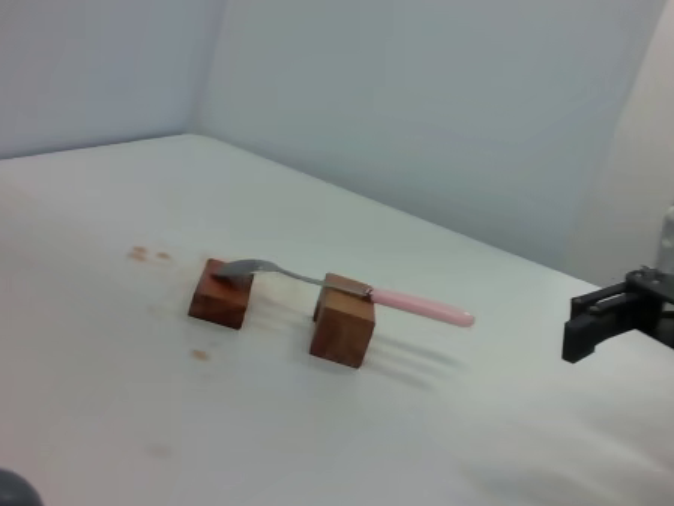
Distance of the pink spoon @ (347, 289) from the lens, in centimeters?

52.3 centimeters.

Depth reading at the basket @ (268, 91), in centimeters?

Not in view.

